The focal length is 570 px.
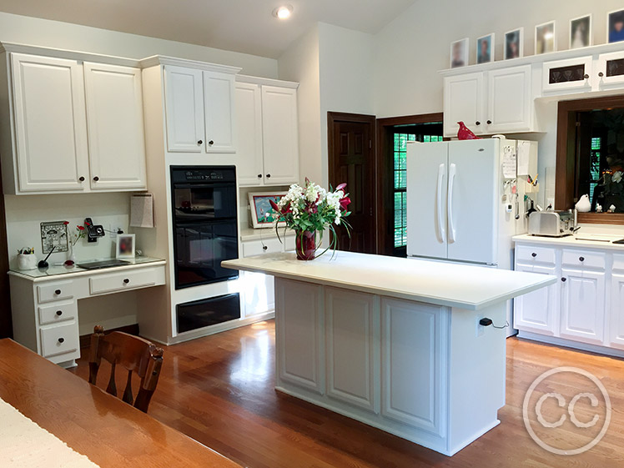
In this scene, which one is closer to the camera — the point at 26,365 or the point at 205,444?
the point at 26,365

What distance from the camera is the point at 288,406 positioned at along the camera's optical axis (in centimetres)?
348

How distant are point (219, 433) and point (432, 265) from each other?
157cm

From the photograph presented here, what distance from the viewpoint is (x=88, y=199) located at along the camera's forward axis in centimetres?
471

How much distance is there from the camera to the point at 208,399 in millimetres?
3637

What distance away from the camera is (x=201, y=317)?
4.91m

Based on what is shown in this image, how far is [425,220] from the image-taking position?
5047 mm

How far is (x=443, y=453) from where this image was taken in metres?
2.87

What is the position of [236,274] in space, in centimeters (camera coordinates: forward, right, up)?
(515, -68, -37)

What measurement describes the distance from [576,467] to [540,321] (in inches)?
80.7

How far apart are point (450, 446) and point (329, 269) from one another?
3.79 feet

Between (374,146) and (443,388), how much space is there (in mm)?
3873

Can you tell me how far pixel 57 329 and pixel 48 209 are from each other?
99 centimetres

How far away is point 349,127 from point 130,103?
2.31m

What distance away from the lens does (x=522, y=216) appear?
193 inches

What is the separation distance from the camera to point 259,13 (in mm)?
5223

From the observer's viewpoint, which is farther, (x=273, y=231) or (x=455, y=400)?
(x=273, y=231)

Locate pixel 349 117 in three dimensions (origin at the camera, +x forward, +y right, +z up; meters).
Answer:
(5.95, 0.40, 1.22)

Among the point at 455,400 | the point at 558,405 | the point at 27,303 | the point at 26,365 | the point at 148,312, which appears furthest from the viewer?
the point at 148,312

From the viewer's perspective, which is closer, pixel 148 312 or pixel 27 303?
pixel 27 303

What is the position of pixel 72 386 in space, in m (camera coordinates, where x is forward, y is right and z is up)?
(1.88, -0.79, -0.51)

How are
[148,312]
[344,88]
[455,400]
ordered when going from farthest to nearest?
1. [344,88]
2. [148,312]
3. [455,400]

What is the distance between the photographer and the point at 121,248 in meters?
4.82
